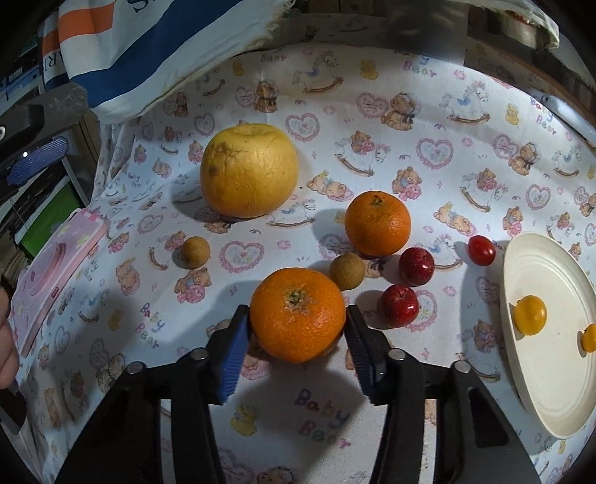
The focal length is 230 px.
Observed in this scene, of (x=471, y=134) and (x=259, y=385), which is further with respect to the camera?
(x=471, y=134)

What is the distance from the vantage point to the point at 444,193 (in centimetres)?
18.8

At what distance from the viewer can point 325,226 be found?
189mm

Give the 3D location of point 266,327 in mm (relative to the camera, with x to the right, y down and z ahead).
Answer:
(-14, 34, 99)

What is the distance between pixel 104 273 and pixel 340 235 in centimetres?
23.7

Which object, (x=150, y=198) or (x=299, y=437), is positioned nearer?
(x=299, y=437)

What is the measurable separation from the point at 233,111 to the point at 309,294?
9.03 inches

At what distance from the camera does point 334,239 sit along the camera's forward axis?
18.0 centimetres

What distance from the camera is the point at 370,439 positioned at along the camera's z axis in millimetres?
84

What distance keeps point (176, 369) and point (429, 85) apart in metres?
0.239

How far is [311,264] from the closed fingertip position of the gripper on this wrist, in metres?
0.045

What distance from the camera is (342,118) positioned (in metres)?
0.186

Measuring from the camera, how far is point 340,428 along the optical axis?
9.1cm

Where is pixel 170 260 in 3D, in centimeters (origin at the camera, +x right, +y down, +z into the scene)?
(-11.1, 0.8, 17.7)

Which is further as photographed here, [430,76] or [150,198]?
[150,198]

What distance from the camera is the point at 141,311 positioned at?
0.143m

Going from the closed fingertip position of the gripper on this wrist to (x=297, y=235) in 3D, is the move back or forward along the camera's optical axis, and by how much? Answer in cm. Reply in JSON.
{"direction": "forward", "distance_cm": 5.6}

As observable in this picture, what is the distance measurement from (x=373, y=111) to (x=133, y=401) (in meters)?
0.243

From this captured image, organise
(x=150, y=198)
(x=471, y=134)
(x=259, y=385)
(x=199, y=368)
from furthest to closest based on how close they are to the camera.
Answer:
(x=150, y=198)
(x=471, y=134)
(x=259, y=385)
(x=199, y=368)

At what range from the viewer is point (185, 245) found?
6.28 inches

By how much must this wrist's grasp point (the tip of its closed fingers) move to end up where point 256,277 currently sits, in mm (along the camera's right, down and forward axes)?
(-30, -18, 31)

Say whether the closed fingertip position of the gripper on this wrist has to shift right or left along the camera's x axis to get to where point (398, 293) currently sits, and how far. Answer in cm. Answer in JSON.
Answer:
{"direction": "right", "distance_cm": 5.7}

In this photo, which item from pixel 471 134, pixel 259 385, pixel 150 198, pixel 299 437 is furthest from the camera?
pixel 150 198

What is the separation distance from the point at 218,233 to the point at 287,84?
0.514 feet

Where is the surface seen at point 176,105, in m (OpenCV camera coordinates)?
(-0.166, -0.198, 0.231)

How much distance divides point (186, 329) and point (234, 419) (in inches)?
2.67

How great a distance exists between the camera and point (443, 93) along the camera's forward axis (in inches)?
4.90
